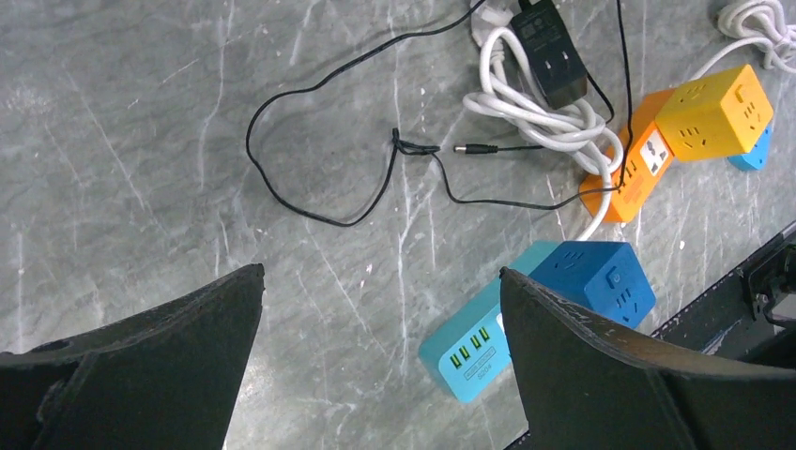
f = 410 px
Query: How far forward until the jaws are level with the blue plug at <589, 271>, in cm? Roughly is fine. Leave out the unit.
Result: 8
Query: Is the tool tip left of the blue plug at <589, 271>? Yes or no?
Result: yes
